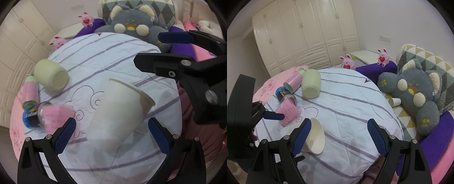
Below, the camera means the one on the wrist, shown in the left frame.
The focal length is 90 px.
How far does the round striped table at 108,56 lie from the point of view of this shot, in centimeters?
20.3 centimeters.

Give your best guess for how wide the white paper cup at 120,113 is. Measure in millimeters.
55 millimeters.

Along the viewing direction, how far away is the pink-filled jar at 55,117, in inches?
4.8 inches.

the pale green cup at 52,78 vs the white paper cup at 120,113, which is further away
The pale green cup.

